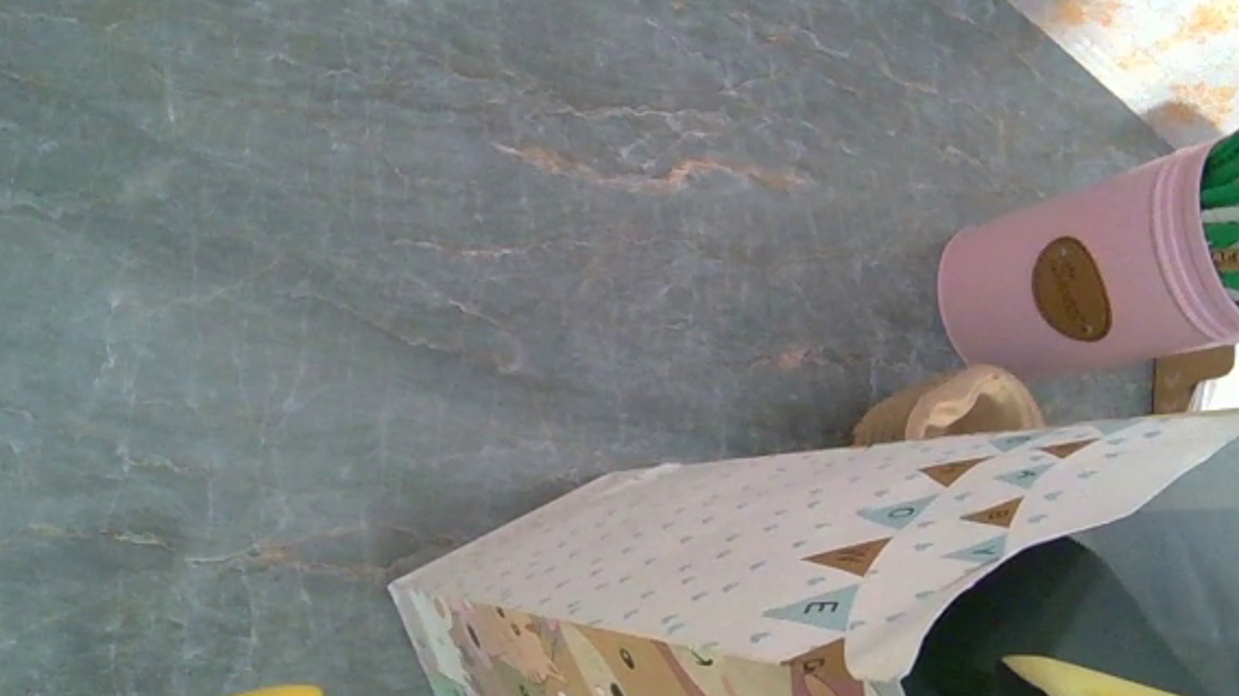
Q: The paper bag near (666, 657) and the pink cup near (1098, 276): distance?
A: The segment joining the paper bag near (666, 657) and the pink cup near (1098, 276) has a length of 38.1 centimeters.
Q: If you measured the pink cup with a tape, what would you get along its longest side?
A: At its longest, the pink cup measures roughly 14.9 centimeters.
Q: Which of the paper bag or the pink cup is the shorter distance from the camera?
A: Depth-wise, of the paper bag and the pink cup, the nearer is the paper bag.
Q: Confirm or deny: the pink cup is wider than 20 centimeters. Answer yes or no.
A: no
